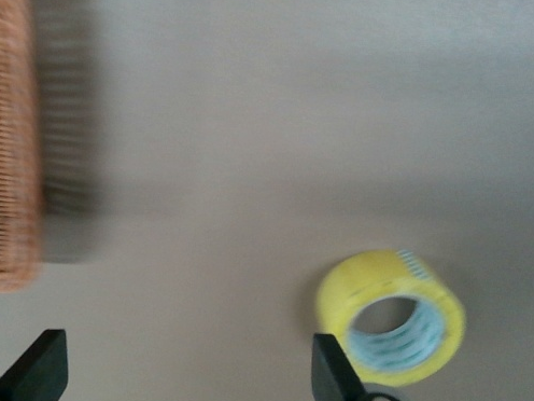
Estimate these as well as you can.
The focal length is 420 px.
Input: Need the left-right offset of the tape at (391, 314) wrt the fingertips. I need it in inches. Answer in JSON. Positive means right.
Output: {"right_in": 7.0}
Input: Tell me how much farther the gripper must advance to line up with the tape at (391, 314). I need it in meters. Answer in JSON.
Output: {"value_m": 0.231}
